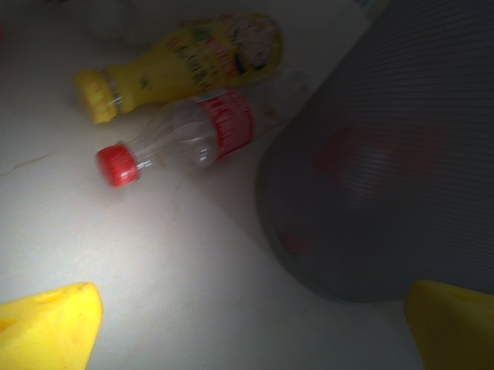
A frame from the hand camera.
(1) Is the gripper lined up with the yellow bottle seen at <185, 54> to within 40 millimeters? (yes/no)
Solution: No
